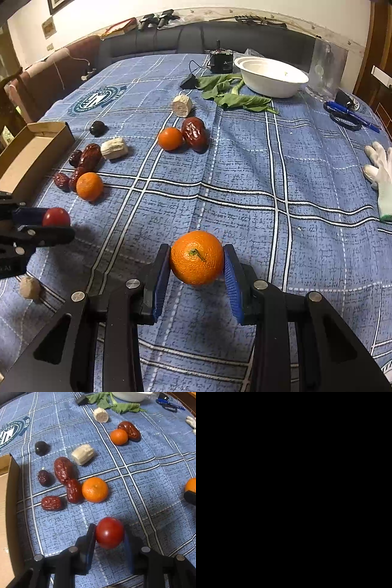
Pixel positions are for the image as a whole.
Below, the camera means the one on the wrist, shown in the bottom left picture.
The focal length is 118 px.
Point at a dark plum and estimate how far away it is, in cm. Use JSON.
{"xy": [41, 447], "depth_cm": 16.2}
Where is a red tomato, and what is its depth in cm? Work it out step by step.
Pixel: (109, 532)
Endpoints: (96, 533), (124, 533)
Span in the image = 124 - 96 = 28 px
Real span ~ 2.6 cm
Depth = focal length * real span / span in the image = 118 * 2.6 / 28 = 11.0 cm
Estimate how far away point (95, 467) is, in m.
0.175
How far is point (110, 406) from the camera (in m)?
0.236
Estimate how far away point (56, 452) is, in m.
0.178
